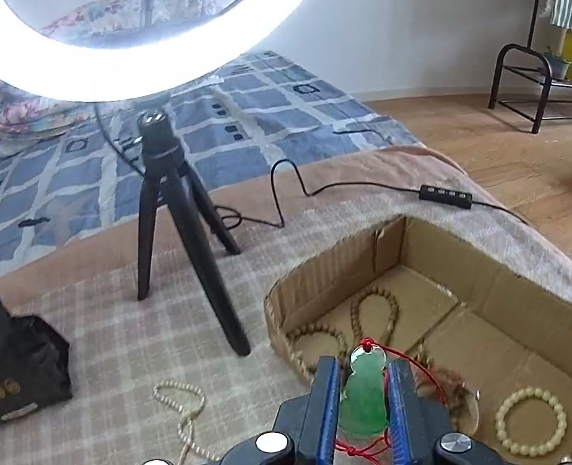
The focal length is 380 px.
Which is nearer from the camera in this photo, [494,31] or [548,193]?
[548,193]

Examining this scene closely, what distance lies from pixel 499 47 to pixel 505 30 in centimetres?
12.0

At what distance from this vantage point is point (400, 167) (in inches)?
21.11

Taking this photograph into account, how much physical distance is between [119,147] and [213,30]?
612 millimetres

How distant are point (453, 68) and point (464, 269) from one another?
1852mm

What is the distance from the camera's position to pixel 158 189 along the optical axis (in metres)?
0.289

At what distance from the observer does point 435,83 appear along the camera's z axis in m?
1.789

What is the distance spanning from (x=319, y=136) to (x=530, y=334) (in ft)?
1.608

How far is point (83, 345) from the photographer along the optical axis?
1.073ft

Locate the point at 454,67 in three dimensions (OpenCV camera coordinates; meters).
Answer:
(0.841, -0.901, 1.750)

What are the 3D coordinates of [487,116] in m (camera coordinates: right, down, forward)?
(0.945, -0.594, 1.607)

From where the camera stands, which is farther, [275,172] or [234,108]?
[234,108]

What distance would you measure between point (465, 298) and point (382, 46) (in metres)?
1.607

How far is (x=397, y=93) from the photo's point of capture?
176.6 centimetres

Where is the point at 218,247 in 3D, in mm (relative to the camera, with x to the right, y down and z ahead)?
(-77, 16, 428)

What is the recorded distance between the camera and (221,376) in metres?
0.295

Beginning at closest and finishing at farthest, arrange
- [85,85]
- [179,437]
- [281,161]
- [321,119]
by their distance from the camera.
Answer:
1. [85,85]
2. [179,437]
3. [281,161]
4. [321,119]

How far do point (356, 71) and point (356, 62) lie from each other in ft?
0.153

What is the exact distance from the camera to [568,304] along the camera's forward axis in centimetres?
23.2

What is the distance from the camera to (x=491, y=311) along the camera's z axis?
11.56 inches

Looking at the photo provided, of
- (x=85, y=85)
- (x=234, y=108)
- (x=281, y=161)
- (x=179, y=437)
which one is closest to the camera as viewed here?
(x=85, y=85)

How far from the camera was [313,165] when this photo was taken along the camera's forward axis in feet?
1.811
